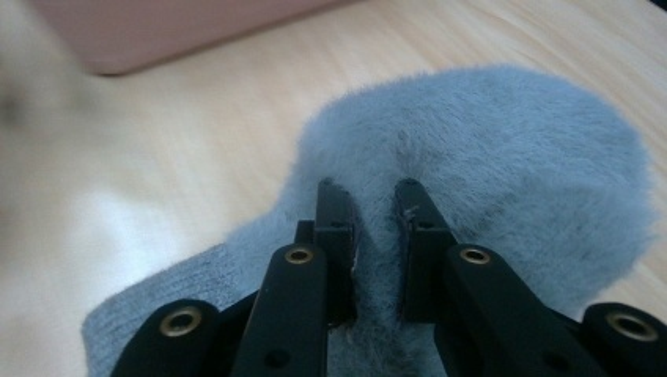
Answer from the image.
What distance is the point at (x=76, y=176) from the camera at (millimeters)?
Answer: 186 millimeters.
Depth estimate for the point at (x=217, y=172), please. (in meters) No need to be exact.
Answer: 0.19 meters.
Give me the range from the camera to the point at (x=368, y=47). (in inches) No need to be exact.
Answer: 10 inches.
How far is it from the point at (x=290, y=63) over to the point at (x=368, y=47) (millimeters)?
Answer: 58 millimeters.
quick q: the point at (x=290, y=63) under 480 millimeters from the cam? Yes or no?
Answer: Yes.
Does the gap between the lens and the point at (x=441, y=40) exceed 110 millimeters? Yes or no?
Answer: Yes.
